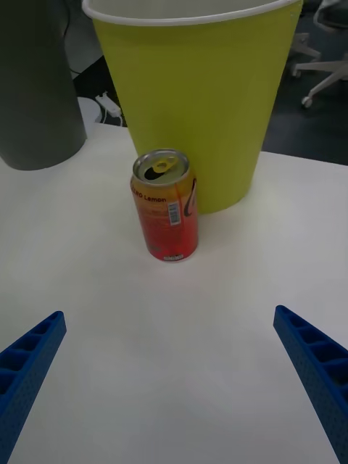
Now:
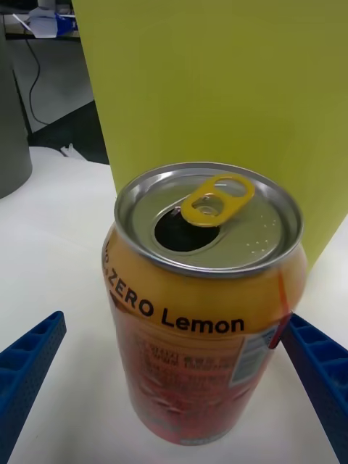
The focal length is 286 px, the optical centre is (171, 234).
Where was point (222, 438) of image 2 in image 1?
[183, 262]
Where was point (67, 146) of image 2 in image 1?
[100, 95]
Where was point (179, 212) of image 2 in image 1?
[152, 168]
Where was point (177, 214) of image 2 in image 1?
[151, 169]
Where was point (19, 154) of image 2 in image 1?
[79, 127]
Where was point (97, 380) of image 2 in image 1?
[131, 243]
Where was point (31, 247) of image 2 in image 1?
[94, 186]
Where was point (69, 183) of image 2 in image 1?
[111, 144]
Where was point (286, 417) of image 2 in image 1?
[212, 256]
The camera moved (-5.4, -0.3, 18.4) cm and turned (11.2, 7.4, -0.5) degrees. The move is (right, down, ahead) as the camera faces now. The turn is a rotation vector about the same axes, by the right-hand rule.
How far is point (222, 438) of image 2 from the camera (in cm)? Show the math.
Match in image 1: (183, 262)
Lens distortion: too large to triangulate
Depth ≈ 13.8 cm
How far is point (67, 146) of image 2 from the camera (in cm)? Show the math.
Match in image 1: (100, 95)
Lens distortion: small
With the camera's turn undone = (100, 95) rotated by (-11.2, -7.4, 0.5) degrees = (67, 154)
Disparity in y = 154 - 146 = 8 px, too small to triangulate
Depth ≈ 208.4 cm
